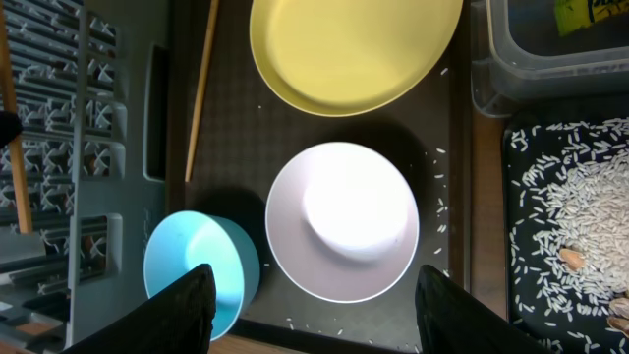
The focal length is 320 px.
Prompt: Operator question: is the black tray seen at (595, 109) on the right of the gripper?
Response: yes

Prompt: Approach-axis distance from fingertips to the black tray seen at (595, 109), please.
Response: 14.3 cm

